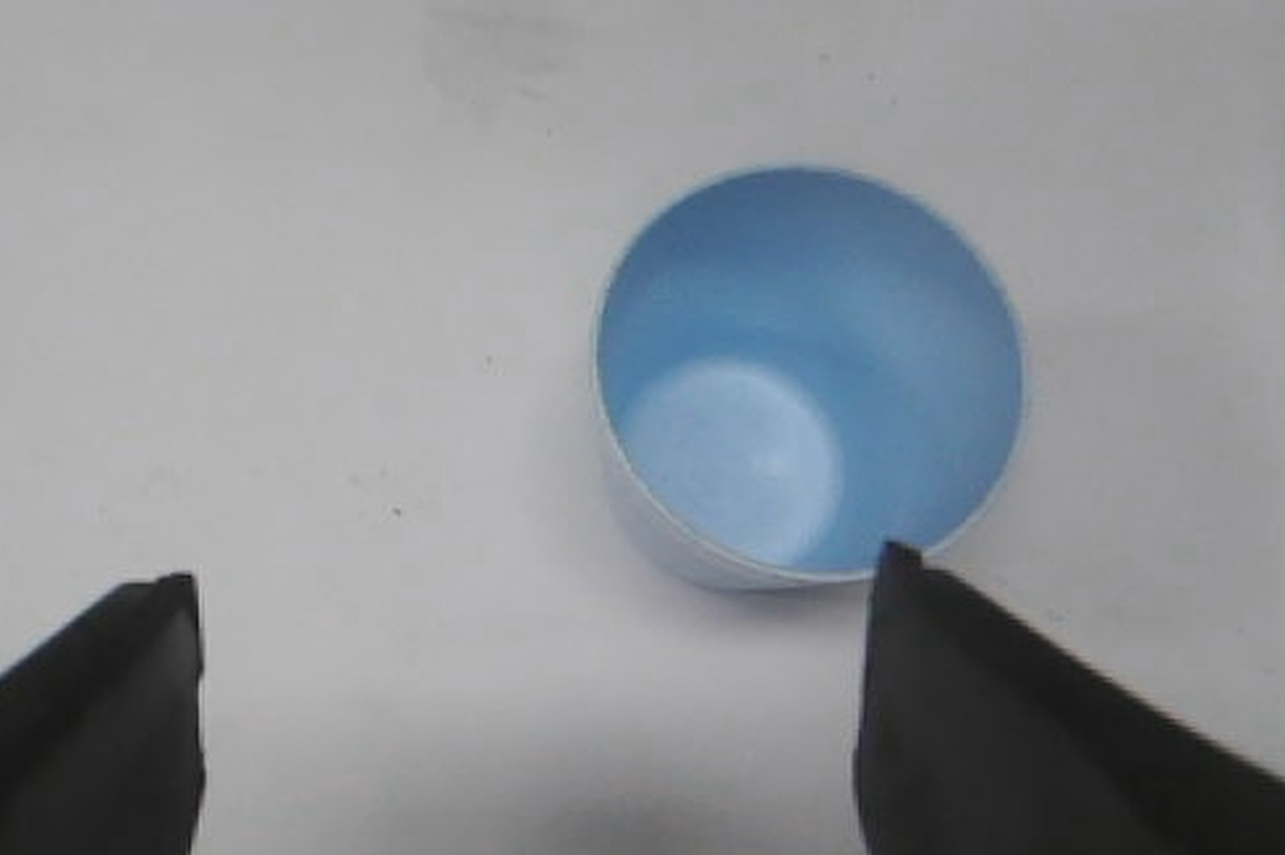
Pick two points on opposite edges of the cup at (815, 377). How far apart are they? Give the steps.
Actual size ≈ 8.9 cm
Opposite edges: (595, 377), (1024, 377)
Size in pixels = 1024 − 595 = 429 px
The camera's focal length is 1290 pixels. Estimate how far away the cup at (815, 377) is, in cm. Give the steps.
Depth = focal length × actual size / size in pixels = 1290 × 8.9 / 429 = 26.8 cm
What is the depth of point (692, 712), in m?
0.272
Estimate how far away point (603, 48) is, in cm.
32.3
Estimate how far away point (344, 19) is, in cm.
32.3
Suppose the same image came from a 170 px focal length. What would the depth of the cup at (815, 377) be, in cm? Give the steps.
Depth = focal length × actual size / size in pixels = 170 × 8.9 / 429 = 3.5 cm
